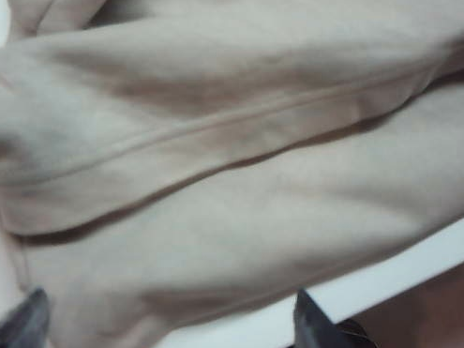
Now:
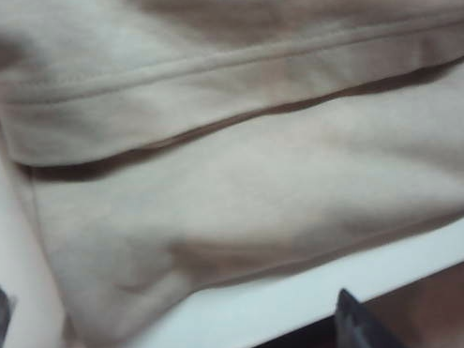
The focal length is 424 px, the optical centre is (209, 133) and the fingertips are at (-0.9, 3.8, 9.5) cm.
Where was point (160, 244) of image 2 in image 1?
[134, 294]
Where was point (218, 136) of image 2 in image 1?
[185, 192]
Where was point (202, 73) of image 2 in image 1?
[168, 141]
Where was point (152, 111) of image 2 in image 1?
[124, 179]
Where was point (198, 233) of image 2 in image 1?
[166, 282]
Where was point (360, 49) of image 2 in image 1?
[304, 110]
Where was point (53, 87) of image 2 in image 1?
[39, 171]
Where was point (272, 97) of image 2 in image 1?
[230, 155]
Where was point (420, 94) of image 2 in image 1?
[363, 141]
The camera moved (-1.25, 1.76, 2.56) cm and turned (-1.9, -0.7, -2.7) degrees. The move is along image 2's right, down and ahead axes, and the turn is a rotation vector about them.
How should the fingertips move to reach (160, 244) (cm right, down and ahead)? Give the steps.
In image 1: (134, 294)
Lens distortion: small
With the camera's turn undone = (134, 294) rotated by (1.9, 0.7, 2.7) degrees = (133, 274)
Shift in y = 274 - 244 = 30 px
Pixels from centre = 274 - 133 = 141 px
Depth = (focal length * move down - pixels from centre * move ahead) / shift = (424 * 1.76 - 141 * 2.56) / 30 = (746.24 - 360.96) / 30 = 385.28 / 30 = 12.8 cm
Right of the camera = (x - centre x) * depth / focal length = (160 - 209) * 12.8 / 424 = -1.5 cm
Down from the camera = (y - centre y) * depth / focal length = (244 - 133) * 12.8 / 424 = 3.4 cm
From the fingertips = (right, down, depth) - fingertips = (-1.5, 3.4, 12.8) - (-0.9, 3.8, 9.5) = (-0.6, -0.4, 3.3) cm
Would the fingertips close on that exact spot? no
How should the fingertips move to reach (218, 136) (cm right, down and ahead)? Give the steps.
In image 1: (185, 192)
Lens distortion: small
With the camera's turn undone = (185, 192) rotated by (1.9, 0.7, 2.7) degrees = (188, 177)
Shift in y = 177 - 136 = 41 px
Pixels from centre = 177 - 133 = 44 px
Depth = (focal length * move down - pixels from centre * move ahead) / shift = (424 * 1.76 - 44 * 2.56) / 41 = (746.24 - 112.64) / 41 = 633.6 / 41 = 15.5 cm
Right of the camera = (x - centre x) * depth / focal length = (218 - 209) * 15.5 / 424 = 0.3 cm
Down from the camera = (y - centre y) * depth / focal length = (136 - 133) * 15.5 / 424 = 0.1 cm
From the fingertips = (right, down, depth) - fingertips = (0.3, 0.1, 15.5) - (-0.9, 3.8, 9.5) = (1.2, -3.7, 6.0) cm
Would the fingertips close on that exact spot? no
